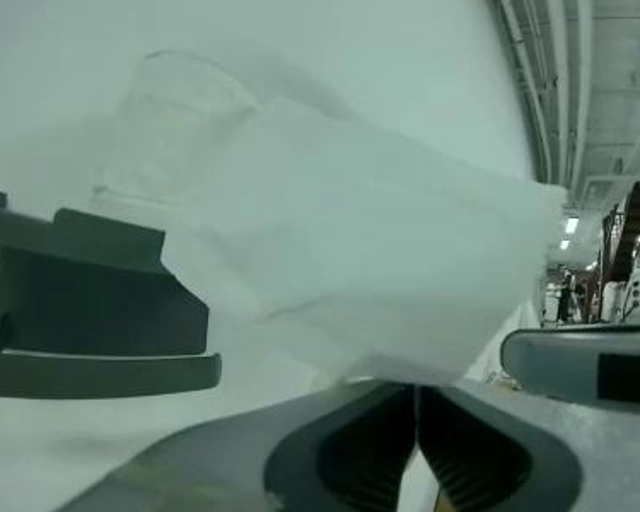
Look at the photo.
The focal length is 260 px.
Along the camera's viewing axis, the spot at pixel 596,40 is 75.9 centimeters out.
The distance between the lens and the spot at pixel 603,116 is 127.4 centimeters.
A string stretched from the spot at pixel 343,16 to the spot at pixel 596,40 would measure 222.3 centimeters.
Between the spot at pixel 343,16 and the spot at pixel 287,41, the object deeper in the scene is the spot at pixel 343,16.
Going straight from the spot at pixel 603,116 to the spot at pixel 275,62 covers 305.7 centimeters.
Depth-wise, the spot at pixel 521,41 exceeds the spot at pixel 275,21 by 64.4 centimeters.
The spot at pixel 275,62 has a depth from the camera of 24.2 centimeters.
